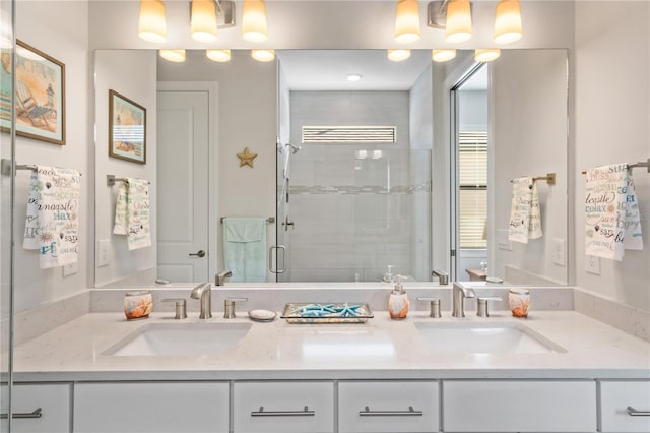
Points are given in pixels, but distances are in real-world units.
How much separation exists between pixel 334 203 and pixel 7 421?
53.5 inches

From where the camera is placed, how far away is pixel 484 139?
192cm

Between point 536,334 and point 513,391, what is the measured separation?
402 millimetres

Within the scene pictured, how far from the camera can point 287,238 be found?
1.85 meters

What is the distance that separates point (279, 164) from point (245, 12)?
2.16 feet

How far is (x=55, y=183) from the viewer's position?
140cm

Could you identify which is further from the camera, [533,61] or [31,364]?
[533,61]

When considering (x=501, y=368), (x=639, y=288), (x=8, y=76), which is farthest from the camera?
(x=639, y=288)

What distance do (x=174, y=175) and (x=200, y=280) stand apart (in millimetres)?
492

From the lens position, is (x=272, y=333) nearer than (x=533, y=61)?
Yes

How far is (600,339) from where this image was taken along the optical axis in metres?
1.36

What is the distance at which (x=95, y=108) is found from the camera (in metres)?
1.76

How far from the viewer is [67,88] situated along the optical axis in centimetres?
162

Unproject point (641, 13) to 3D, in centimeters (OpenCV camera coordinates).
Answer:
(109, -70, 138)

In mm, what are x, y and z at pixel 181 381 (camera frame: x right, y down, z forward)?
(-407, 467, 1127)

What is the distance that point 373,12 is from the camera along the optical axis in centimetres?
179

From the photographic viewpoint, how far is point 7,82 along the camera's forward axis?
2.80 feet

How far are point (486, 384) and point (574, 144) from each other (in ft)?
3.95

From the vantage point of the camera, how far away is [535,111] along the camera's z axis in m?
1.84

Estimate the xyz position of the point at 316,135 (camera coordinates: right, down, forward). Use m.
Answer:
(-0.04, -0.38, 1.86)

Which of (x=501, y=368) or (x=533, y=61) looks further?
(x=533, y=61)

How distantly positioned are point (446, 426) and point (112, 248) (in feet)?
5.01

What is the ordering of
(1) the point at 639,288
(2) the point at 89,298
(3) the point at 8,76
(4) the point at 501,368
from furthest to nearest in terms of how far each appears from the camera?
(2) the point at 89,298 → (1) the point at 639,288 → (4) the point at 501,368 → (3) the point at 8,76
